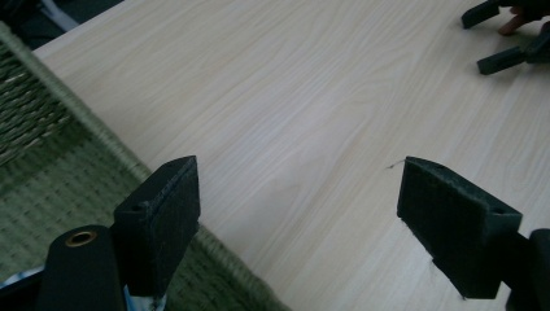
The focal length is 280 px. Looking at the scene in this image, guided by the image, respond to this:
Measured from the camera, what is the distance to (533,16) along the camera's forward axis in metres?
0.350

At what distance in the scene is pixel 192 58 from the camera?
34.9 centimetres

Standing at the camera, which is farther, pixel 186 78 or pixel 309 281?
pixel 186 78

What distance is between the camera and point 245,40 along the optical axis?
36.5 centimetres

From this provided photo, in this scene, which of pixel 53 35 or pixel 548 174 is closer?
pixel 548 174

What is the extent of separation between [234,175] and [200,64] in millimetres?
157

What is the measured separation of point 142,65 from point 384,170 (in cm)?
30.6

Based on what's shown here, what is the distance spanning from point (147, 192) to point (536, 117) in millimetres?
418

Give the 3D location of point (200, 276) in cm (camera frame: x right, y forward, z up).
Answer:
(-6.1, 22.9, -9.9)

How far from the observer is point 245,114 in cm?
31.1

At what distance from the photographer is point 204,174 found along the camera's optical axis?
0.909 feet

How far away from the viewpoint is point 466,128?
0.310m

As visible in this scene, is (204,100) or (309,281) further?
(204,100)

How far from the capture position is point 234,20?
38.5 centimetres

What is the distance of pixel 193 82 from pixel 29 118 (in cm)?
16.0

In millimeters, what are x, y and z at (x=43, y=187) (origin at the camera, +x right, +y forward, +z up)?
(-216, 261, -30)

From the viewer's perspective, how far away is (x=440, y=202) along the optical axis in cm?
8.0

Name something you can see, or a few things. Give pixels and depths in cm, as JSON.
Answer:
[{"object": "basket", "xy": [39, 162], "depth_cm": 27.2}]
